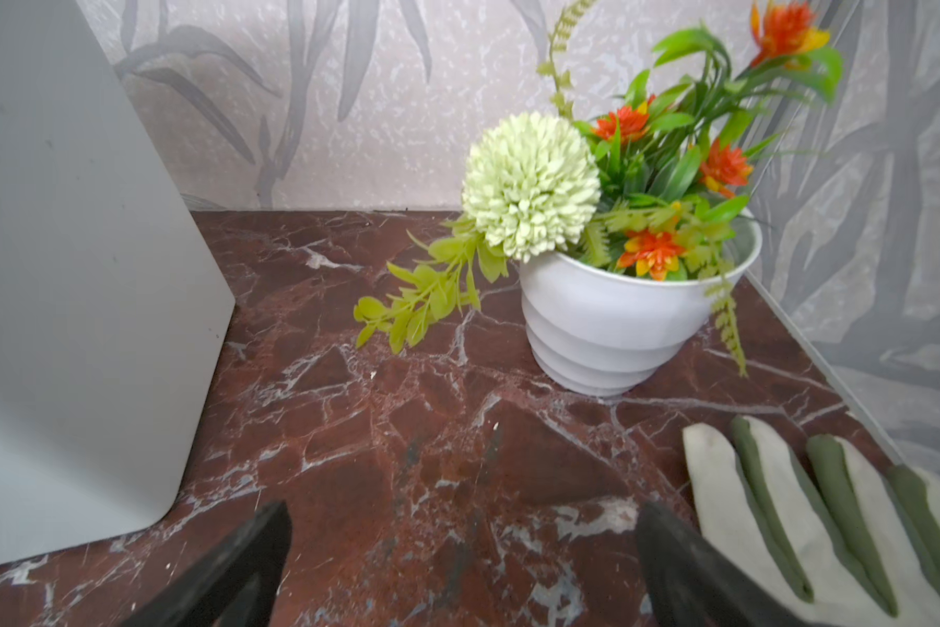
**Should the end effector go left or right so it's aligned with the glove at pixel <815, 510>?
a: right
b: left**
a

**Tell me the distance between the camera and the glove at pixel <815, 510>.
a: 4.8 inches
b: 12.0 inches
c: 19.0 inches
d: 7.5 inches**
d

